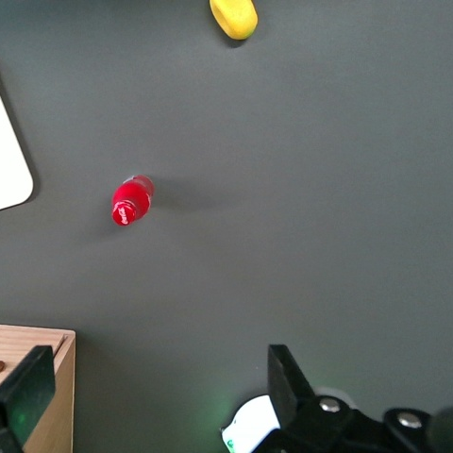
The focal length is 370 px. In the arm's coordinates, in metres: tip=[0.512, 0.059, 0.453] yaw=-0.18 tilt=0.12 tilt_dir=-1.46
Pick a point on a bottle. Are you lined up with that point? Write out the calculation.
Bottle: pixel (132, 197)
Spot straight below the gripper: (165, 192)
Offset right in the image ≈ -0.041 m
Offset up in the image ≈ 0.012 m
Image right, in the arm's axes = (cos(yaw), sin(yaw)) = (cos(-0.18), sin(-0.18)) = (0.984, -0.179)
Image up, in the arm's axes = (-sin(yaw), cos(yaw)) = (0.179, 0.984)
Move = offset right × image right + offset up × image up = -0.041 × (0.984, -0.179) + 0.012 × (0.179, 0.984) = (-0.038, 0.019) m
New position = tip + move = (0.512, 0.059) + (-0.038, 0.019) = (0.474, 0.078) m
Length of the move = √((-0.038)² + 0.019²) = 0.042 m
Lined up (within 0.02 m)? 0.042 ≥ 0.02, so no
